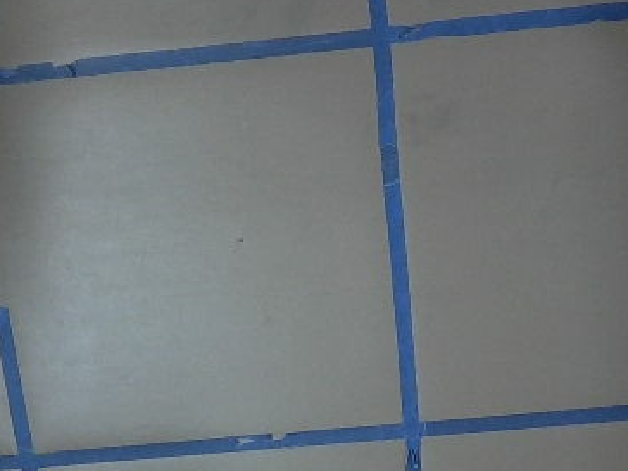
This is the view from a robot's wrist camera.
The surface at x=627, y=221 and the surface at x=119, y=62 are 31.0 cm apart.
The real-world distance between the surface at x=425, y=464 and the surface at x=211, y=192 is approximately 21.6 cm.
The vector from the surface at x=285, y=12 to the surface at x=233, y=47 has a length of 3.5 cm.
